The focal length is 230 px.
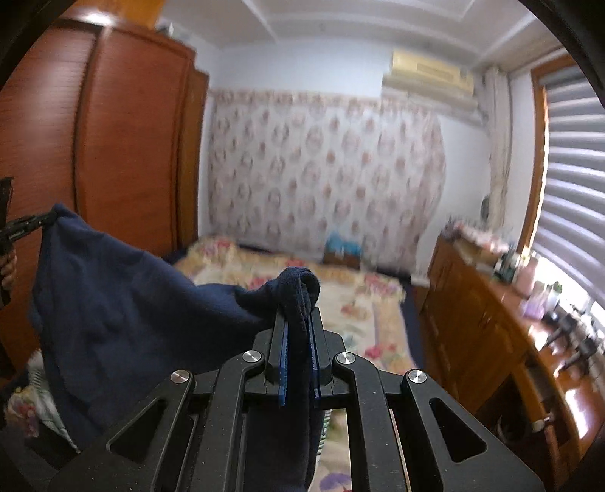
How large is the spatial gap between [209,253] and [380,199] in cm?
148.2

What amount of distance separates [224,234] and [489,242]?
245.2cm

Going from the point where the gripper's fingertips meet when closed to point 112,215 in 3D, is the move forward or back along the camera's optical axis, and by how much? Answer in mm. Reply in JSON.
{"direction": "forward", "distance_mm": 767}

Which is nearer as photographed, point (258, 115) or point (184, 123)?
point (184, 123)

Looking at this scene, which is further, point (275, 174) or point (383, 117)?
point (275, 174)

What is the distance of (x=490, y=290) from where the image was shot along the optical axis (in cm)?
95.9

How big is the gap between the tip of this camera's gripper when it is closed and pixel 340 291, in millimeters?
1212

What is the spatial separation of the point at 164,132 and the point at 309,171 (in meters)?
1.296

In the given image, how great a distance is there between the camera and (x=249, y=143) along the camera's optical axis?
2.049 m

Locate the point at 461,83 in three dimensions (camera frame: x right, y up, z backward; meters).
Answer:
(1.431, 1.453, -1.225)

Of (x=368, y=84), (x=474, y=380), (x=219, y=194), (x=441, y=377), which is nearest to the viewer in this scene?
(x=474, y=380)

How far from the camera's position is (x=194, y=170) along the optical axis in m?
2.105

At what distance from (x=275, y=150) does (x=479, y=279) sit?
1.958 m

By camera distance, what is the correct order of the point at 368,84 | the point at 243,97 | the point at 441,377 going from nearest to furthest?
the point at 441,377
the point at 368,84
the point at 243,97

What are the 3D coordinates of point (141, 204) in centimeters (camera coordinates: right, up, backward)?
(-87.5, 26.8, -109.6)

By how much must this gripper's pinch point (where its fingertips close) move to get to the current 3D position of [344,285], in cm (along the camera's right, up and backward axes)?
(28.2, -16.5, -122.0)

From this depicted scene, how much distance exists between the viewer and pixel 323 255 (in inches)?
87.53

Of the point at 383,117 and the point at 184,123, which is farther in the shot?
the point at 383,117

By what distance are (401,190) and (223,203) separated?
1.753 meters

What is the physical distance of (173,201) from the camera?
1357mm

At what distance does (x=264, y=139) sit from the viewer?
2.009 meters

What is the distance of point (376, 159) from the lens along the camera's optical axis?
1843mm

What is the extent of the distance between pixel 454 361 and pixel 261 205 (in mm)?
2108

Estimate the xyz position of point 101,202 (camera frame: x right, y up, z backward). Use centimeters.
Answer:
(-93.6, 23.6, -81.1)

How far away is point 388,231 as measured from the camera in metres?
1.992

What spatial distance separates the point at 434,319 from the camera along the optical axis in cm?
166.0

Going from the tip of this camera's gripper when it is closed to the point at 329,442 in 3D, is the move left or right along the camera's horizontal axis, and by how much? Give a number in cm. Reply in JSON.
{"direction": "right", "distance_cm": 9.2}
